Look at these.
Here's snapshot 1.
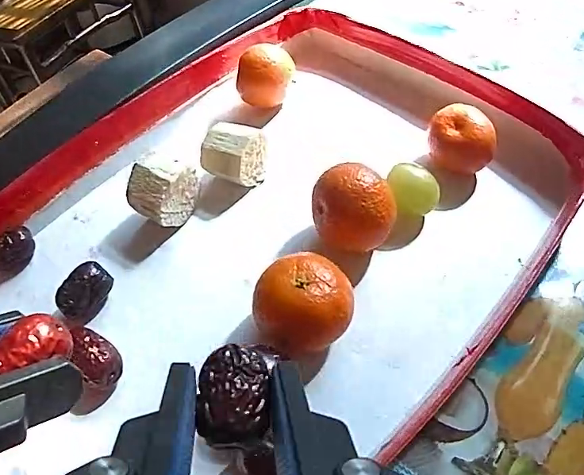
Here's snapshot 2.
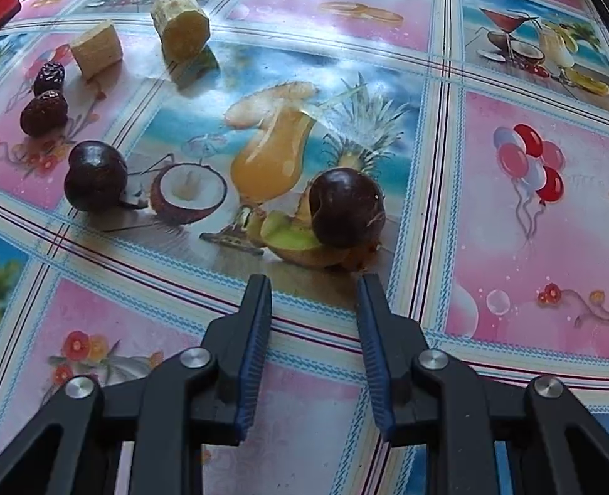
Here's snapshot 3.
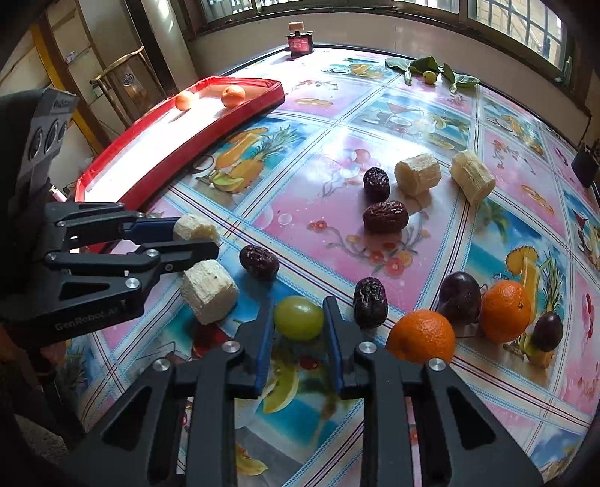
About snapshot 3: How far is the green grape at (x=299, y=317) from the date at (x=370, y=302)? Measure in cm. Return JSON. {"value_cm": 3.7}
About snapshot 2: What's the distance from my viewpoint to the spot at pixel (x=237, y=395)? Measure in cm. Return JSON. {"value_cm": 7.7}
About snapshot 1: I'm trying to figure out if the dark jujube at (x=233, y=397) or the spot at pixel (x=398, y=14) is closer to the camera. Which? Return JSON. {"value": "dark jujube at (x=233, y=397)"}
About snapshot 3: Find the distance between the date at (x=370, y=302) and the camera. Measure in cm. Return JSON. {"value_cm": 11.1}
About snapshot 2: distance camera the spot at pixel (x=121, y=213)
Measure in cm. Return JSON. {"value_cm": 14.9}
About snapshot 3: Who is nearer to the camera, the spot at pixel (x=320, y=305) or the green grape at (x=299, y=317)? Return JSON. {"value": "green grape at (x=299, y=317)"}
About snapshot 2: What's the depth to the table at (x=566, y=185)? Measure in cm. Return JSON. {"value_cm": 15.0}
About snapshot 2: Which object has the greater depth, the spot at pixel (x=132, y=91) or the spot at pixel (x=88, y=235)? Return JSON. {"value": "spot at pixel (x=132, y=91)"}
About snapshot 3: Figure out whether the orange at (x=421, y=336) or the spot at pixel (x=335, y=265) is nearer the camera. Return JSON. {"value": "orange at (x=421, y=336)"}
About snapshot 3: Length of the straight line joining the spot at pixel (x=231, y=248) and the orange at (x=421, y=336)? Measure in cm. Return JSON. {"value_cm": 13.0}
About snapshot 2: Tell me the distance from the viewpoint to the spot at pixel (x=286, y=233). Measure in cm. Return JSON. {"value_cm": 14.5}
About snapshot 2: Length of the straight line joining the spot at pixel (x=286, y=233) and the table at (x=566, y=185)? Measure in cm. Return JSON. {"value_cm": 13.2}
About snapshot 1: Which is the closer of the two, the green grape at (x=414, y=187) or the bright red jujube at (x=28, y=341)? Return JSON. {"value": "bright red jujube"}
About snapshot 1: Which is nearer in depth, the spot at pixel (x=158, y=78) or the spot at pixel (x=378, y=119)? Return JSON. {"value": "spot at pixel (x=378, y=119)"}
